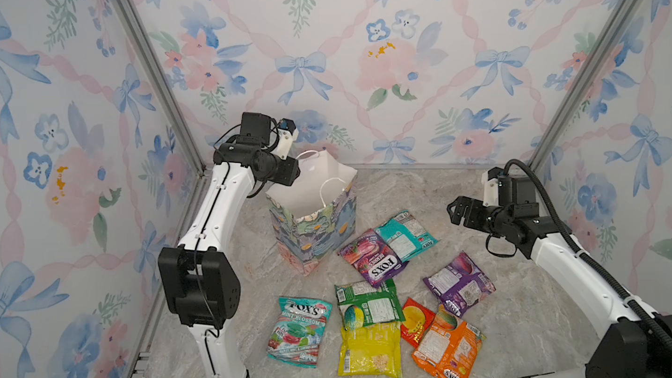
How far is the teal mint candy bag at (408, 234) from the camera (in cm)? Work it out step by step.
Edges: (394, 214), (422, 254)
Physical span: about 15.1 cm
Span in pixels = sqrt((422 - 394)^2 + (254 - 214)^2) = 49 px
Focal length: about 350 px
Distance = focal length * physical span / span in pixels = 350 * 15.1 / 49 = 107.9 cm
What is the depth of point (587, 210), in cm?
100.4
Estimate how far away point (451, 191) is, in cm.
116.7
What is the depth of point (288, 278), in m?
0.961
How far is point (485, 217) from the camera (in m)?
0.750
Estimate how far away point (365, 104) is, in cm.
108.6
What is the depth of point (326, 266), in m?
0.983
